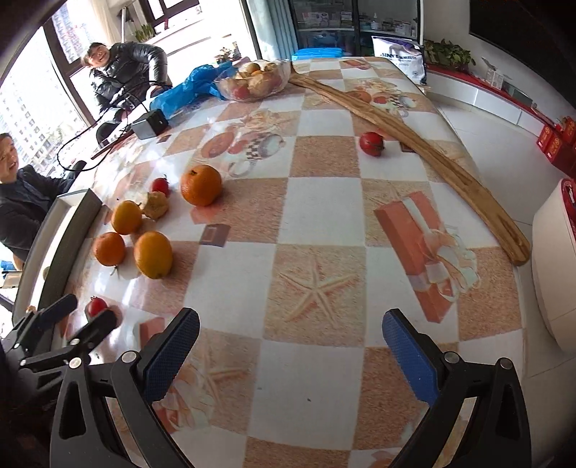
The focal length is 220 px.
From the lens, the spot at (208, 395) is about 10.9cm away.
Of the spot at (337, 236) and the spot at (429, 357), nearest the camera position is the spot at (429, 357).
For the spot at (319, 104) versus the spot at (207, 235), closer to the camera is the spot at (207, 235).
The spot at (284, 355) is at a depth of 11.8cm.
From the spot at (429, 357) to the spot at (434, 219) it is 11.5cm.
The estimated depth of the spot at (434, 219) from the camera is 14.2cm.
